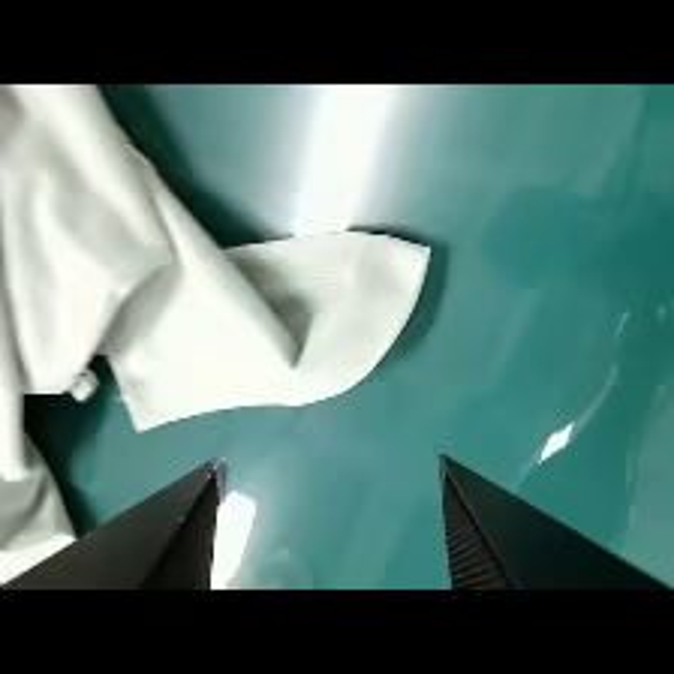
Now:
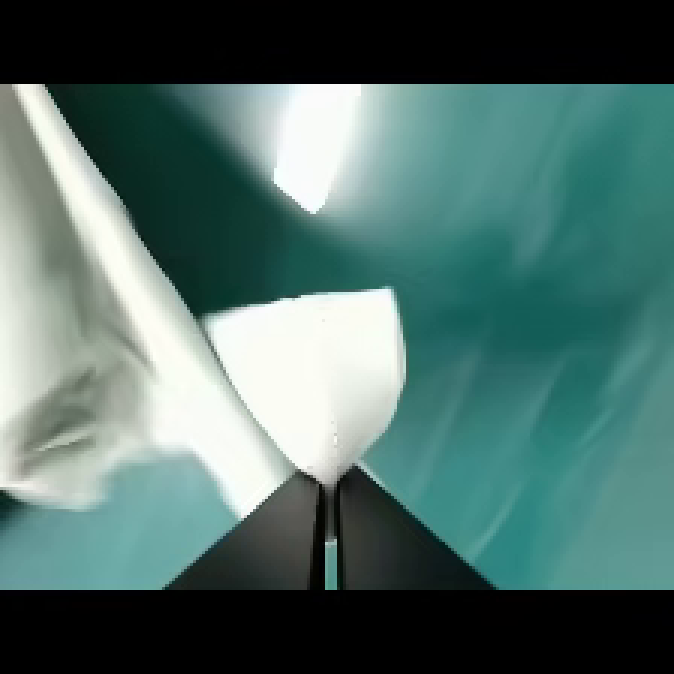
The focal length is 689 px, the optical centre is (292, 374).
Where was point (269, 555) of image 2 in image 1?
on the gripper
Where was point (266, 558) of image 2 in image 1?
on the gripper
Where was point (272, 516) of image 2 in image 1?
on the gripper
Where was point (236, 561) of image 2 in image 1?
on the gripper
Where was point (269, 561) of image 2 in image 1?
on the gripper
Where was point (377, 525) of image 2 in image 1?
on the gripper
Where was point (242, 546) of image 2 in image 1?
on the gripper
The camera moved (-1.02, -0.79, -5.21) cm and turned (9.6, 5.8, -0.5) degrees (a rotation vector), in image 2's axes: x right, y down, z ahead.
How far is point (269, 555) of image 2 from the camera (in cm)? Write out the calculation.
Match in image 1: it moves with the camera, so can't triangulate
Depth by eye ≈ 11.4 cm
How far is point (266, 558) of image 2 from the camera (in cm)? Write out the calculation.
Match in image 1: it moves with the camera, so can't triangulate
Depth by eye ≈ 11.3 cm
